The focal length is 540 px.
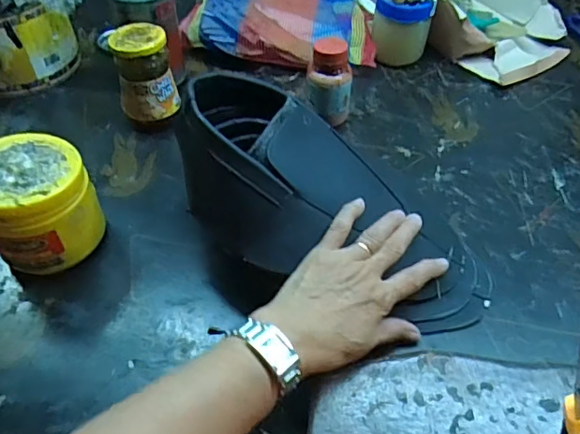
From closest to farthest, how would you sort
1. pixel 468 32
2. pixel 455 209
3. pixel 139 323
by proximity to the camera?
pixel 139 323, pixel 455 209, pixel 468 32

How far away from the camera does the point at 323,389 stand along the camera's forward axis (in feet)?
1.309

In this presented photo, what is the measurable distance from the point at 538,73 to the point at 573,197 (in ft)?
0.788

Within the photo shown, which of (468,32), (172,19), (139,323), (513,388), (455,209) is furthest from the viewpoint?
(468,32)

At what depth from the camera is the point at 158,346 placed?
0.445 metres

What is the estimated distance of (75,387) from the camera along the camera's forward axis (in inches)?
16.73

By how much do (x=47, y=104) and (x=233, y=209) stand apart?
36.5 centimetres

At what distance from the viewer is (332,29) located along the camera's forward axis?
739mm

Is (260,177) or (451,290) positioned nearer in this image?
(260,177)

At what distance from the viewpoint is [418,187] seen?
567 millimetres

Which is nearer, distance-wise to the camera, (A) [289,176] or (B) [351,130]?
(A) [289,176]

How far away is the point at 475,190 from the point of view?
1.868ft

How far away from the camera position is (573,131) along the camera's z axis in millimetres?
634

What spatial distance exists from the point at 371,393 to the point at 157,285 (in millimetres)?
212

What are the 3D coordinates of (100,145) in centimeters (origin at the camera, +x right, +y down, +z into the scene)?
(-21.3, -8.1, 61.5)

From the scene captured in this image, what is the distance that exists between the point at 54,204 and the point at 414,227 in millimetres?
298

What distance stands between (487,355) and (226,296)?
0.226 metres

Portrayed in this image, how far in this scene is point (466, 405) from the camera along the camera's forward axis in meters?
0.386

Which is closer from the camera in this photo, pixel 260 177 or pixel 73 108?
pixel 260 177

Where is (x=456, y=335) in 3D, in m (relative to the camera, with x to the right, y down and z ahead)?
(0.141, 0.100, 0.447)

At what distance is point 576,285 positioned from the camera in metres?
0.480

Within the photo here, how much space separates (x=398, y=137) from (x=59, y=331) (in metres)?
0.412

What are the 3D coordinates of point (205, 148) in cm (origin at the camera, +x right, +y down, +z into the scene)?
(-6.6, -5.4, 42.6)
